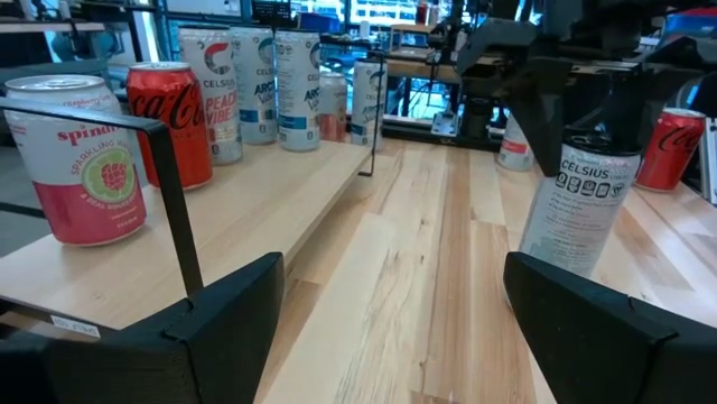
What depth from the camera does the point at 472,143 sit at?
70.9 centimetres

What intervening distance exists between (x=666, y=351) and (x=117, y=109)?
0.334 meters

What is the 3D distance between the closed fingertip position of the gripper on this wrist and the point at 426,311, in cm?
22.3

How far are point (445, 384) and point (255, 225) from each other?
0.678 ft

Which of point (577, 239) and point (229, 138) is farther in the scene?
point (229, 138)

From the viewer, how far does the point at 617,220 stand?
0.489m

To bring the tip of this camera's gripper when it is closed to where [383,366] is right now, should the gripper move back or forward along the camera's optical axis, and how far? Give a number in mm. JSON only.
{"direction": "forward", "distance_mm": 152}

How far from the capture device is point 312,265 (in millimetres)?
360

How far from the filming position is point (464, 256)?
0.392m

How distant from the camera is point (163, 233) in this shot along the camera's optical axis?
309 millimetres

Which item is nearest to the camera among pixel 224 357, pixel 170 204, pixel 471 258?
pixel 224 357

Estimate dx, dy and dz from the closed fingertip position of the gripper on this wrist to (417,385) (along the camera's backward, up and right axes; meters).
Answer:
(-0.140, -0.105, 0.029)

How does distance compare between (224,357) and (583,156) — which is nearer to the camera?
(224,357)

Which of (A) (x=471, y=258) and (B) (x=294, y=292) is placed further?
(A) (x=471, y=258)

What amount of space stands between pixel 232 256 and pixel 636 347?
0.274 m

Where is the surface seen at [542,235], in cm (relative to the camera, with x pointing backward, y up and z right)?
(-27.9, -2.2, 14.0)

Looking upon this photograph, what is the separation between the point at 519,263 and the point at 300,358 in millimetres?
208

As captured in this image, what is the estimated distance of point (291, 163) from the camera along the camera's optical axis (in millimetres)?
471

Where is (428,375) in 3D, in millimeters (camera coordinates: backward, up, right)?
(-258, -121, 48)

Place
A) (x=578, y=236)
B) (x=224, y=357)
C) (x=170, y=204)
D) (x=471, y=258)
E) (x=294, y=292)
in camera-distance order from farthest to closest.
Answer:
(x=471, y=258) → (x=294, y=292) → (x=578, y=236) → (x=170, y=204) → (x=224, y=357)

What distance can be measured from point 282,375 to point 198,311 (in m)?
0.207

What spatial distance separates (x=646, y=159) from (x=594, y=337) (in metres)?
0.652

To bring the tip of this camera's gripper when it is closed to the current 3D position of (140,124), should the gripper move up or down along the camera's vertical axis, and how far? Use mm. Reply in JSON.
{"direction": "up", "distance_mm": 51}

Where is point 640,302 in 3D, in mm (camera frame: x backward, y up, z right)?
(-73, -20, 56)

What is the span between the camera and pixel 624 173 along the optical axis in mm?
240

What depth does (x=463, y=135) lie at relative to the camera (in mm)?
717

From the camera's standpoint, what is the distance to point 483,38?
0.224m
